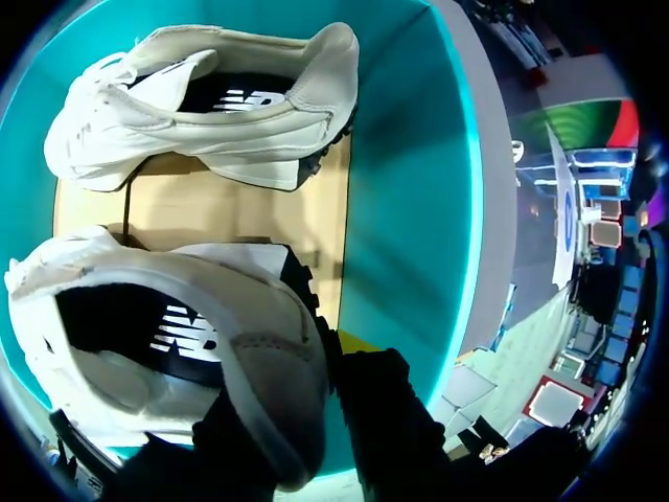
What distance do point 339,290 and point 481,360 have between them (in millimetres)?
2316

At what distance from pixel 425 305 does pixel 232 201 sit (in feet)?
0.53

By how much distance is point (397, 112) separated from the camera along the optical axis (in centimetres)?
11.9

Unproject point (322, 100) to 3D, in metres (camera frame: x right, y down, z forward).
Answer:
(-0.002, -0.066, 0.082)

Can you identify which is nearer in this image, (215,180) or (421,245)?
(421,245)

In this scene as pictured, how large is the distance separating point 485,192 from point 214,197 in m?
0.36

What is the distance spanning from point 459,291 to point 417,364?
1.84 inches

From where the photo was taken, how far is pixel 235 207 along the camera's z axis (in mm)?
172

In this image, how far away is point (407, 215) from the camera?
0.12m

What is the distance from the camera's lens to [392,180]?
0.13 meters

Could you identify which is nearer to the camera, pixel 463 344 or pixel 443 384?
pixel 443 384

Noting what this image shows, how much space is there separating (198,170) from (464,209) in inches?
7.56

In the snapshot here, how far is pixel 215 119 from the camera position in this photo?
79 millimetres

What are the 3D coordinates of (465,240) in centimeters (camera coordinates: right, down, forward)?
(5.7, -0.4, 7.9)

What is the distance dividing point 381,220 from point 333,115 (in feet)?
0.25

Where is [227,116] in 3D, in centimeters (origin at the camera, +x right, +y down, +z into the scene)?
(-4.5, -6.1, 8.0)

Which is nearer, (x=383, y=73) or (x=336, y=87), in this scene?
(x=336, y=87)

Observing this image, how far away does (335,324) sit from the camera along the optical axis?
0.684 ft

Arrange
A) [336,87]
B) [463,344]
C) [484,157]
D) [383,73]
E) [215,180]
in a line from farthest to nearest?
1. [463,344]
2. [484,157]
3. [215,180]
4. [383,73]
5. [336,87]

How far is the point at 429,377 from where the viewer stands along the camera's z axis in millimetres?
87

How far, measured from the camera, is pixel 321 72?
0.07 meters

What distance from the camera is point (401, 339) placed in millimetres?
115

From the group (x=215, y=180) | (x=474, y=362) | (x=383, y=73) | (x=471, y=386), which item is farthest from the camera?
(x=474, y=362)
